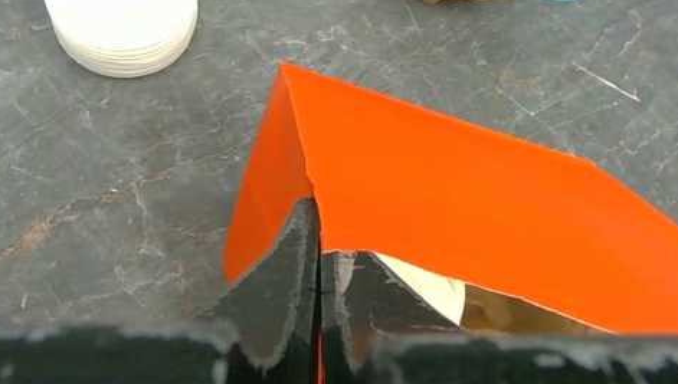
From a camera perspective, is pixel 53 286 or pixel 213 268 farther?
pixel 213 268

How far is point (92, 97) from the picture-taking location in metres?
0.394

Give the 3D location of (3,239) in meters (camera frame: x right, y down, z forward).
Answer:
(-0.190, 0.026, 0.351)

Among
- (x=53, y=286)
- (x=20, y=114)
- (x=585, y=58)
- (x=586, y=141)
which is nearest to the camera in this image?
(x=53, y=286)

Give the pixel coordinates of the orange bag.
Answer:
(459, 206)

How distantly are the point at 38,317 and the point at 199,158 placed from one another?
13.0 cm

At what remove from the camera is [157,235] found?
37.8 centimetres

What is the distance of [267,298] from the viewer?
0.091 m

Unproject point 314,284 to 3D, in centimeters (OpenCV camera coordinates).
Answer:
(-0.4, 1.5, 10.2)

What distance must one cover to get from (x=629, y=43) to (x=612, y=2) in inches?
1.84

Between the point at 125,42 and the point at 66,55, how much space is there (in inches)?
2.28

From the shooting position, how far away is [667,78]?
56.3 cm

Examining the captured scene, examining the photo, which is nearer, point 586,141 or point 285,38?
point 285,38

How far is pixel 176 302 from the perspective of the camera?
368mm

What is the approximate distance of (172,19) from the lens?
0.379 m

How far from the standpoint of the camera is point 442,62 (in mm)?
490

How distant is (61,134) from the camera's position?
380 mm

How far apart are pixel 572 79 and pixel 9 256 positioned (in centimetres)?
44.3
